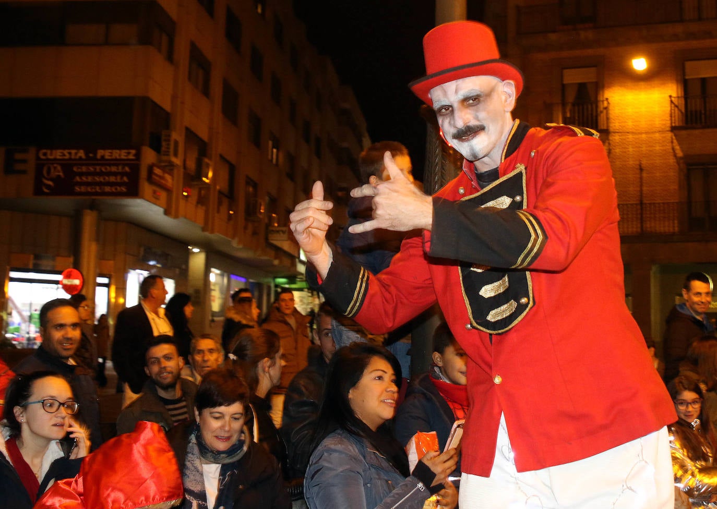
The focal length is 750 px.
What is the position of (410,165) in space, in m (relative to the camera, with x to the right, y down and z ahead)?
(0.38, -0.64, 5.46)

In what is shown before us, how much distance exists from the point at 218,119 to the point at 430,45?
80.2ft

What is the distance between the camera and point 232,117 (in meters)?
28.2

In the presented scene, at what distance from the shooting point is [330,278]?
2537 mm

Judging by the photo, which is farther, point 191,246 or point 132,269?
point 191,246

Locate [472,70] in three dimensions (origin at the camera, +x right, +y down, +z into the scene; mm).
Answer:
(346, -558, 2291)

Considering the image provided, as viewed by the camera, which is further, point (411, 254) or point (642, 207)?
point (642, 207)

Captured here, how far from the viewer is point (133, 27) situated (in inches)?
806

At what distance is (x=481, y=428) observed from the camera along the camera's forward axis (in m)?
2.20

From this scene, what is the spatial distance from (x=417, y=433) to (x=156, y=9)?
63.6 ft

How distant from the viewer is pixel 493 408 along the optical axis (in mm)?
2162

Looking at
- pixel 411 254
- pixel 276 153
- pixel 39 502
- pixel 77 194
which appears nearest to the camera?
pixel 411 254

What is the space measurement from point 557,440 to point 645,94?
21.7 metres

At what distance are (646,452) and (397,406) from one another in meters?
3.27

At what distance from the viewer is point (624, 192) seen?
21797 millimetres

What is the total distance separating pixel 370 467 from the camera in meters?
3.84

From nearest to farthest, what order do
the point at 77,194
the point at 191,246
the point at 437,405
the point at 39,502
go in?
the point at 39,502 → the point at 437,405 → the point at 77,194 → the point at 191,246

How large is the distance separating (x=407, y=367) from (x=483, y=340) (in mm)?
4194

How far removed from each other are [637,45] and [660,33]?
0.66m

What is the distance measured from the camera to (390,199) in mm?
1958

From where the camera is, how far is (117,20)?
20.5m

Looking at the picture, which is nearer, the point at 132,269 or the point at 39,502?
the point at 39,502

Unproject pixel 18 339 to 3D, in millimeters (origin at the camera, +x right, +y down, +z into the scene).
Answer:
(-9077, 2264, 20156)
